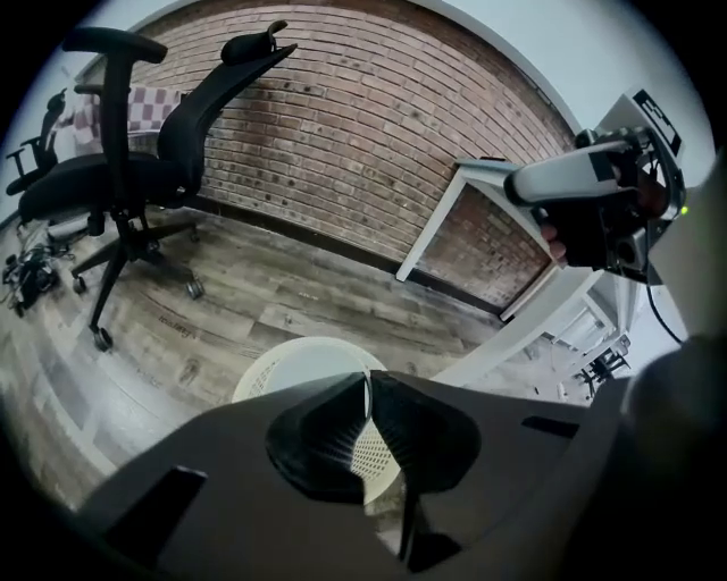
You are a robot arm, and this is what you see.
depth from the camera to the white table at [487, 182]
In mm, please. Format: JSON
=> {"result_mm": 479}
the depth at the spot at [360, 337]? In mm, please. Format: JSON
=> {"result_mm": 656}
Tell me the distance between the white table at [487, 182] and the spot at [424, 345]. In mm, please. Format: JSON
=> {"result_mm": 725}
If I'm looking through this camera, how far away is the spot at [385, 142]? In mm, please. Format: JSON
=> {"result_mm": 650}
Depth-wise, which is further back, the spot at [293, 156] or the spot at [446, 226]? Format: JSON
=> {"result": "spot at [446, 226]"}
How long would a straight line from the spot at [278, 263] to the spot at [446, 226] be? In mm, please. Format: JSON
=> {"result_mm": 924}
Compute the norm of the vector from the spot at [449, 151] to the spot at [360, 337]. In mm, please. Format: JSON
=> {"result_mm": 954}
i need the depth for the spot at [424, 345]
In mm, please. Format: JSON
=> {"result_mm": 756}
